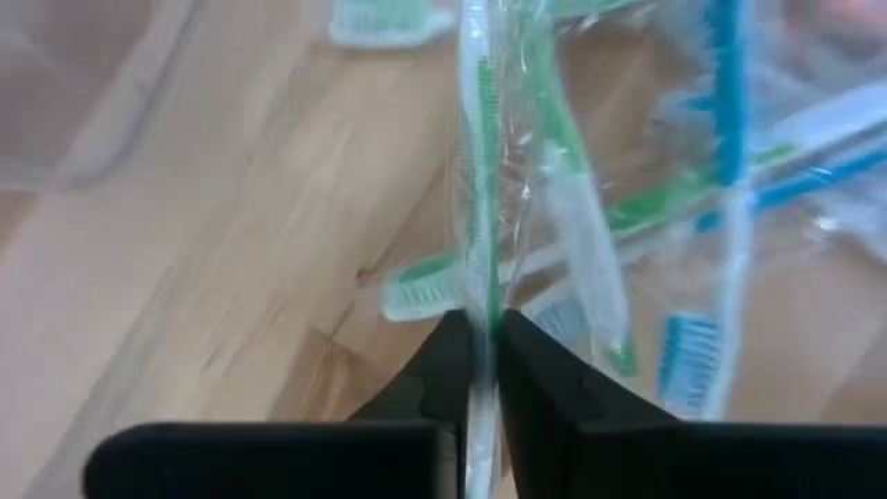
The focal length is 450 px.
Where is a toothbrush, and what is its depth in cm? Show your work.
Position in the image: (380, 25)
Edges: (330, 24), (455, 24)
Size in pixels = 455 - 330 = 125 px
Real size ≈ 3.9 cm
Depth = focal length * real size / size in pixels = 450 * 3.9 / 125 = 14.0 cm
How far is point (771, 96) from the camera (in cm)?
14.2
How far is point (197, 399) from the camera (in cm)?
14.6
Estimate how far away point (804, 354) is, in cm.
15.9
